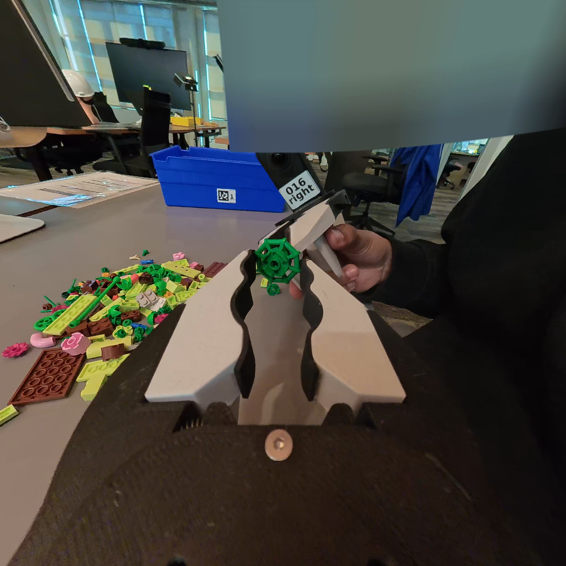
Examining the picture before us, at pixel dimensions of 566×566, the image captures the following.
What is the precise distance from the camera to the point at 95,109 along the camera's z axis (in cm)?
279.1

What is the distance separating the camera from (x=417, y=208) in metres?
1.990

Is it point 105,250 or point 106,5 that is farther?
point 106,5

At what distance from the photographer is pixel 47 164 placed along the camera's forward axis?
77.57 inches

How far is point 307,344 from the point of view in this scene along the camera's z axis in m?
0.083

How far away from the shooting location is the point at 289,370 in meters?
0.209

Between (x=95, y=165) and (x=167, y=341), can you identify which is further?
(x=95, y=165)

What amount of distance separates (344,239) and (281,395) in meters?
0.144

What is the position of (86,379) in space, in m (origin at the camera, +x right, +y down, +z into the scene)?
(-0.150, 0.074, 0.181)

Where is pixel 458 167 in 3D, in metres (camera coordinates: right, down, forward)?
(3.243, -2.134, 4.379)

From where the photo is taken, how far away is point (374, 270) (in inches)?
10.76

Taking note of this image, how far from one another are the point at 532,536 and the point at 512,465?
3.1cm

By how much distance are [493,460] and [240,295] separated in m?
0.189

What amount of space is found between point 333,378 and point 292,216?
7.84 inches

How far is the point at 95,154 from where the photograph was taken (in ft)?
7.550

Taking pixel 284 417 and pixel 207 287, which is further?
pixel 284 417

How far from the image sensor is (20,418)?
0.517 feet

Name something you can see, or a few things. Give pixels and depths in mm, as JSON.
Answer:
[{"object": "web-shaped wheel", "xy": [277, 261], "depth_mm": 136}, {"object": "grey table", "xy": [92, 232], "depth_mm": 389}, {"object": "blue bin", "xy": [196, 181], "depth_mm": 503}]
